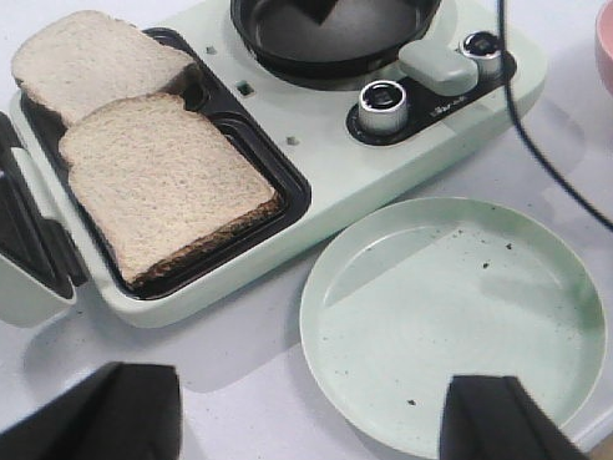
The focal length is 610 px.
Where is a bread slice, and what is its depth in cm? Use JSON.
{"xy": [89, 59], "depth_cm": 47.5}
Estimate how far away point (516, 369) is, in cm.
37.3
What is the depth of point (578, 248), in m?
0.419
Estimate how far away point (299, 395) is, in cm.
38.5
